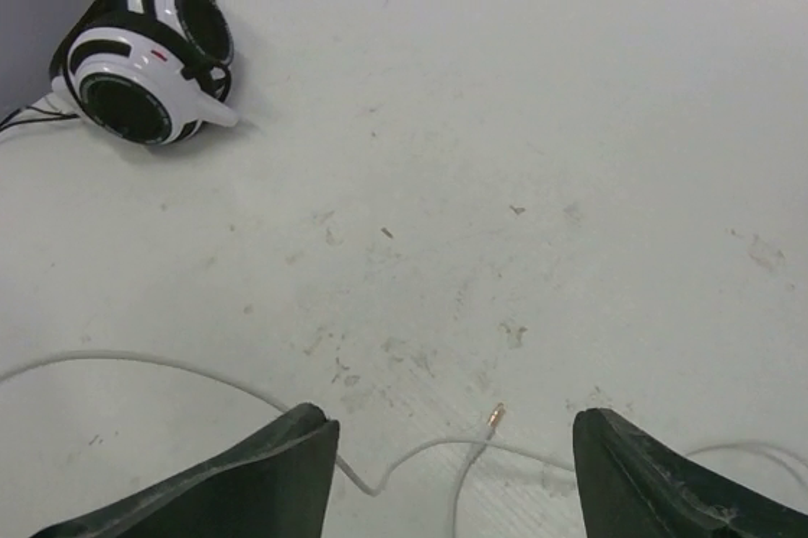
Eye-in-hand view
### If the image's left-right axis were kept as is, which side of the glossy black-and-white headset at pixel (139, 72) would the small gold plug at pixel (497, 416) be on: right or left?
right

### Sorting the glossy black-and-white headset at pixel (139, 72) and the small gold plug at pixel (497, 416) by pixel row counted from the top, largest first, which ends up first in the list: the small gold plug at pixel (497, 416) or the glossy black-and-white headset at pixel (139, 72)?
the small gold plug

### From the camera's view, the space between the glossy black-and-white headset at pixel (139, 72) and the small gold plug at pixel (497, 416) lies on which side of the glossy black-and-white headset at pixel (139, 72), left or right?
right

